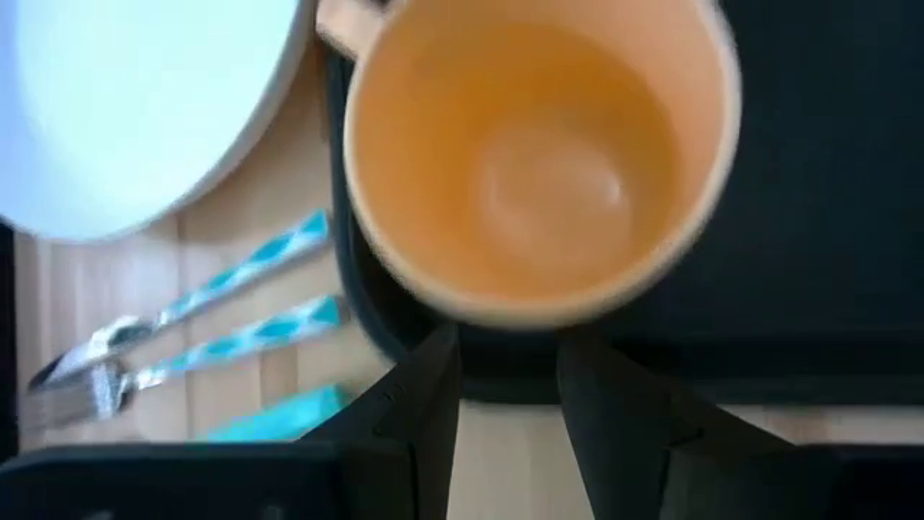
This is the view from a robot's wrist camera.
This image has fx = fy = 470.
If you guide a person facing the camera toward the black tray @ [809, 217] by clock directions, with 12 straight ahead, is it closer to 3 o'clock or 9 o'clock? 9 o'clock
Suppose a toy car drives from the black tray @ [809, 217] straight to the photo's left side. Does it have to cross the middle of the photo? yes
